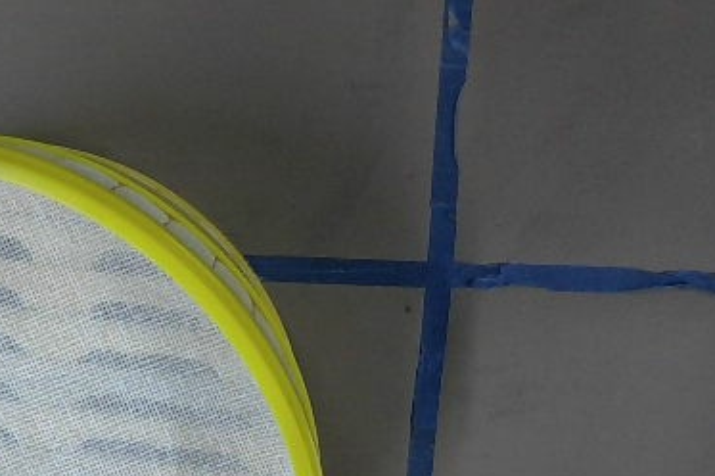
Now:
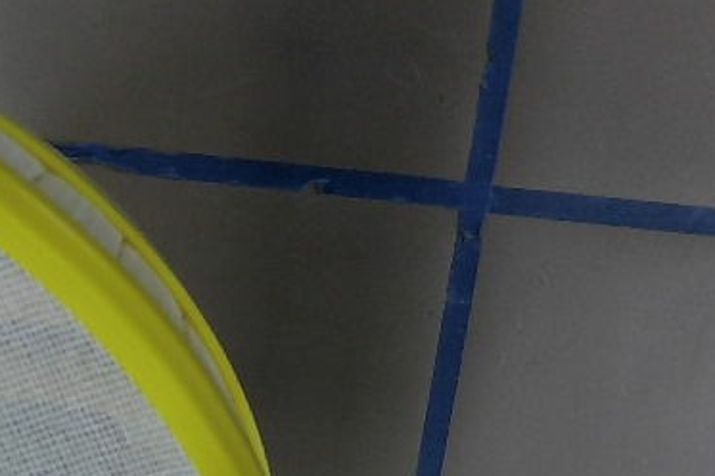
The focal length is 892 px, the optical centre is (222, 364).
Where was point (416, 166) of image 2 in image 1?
out of view
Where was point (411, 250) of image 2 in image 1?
out of view
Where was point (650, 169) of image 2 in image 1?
out of view
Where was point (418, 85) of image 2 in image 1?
out of view
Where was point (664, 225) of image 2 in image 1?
out of view
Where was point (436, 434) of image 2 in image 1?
out of view
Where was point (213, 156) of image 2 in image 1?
out of view
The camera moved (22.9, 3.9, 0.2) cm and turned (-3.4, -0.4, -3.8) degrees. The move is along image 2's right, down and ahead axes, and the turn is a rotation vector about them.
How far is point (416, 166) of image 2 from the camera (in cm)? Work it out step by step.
Match in image 1: out of view, so can't triangulate
Depth ~ 32.6 cm
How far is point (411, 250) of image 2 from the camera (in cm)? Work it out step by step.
Match in image 1: out of view, so can't triangulate
Depth ~ 33.4 cm
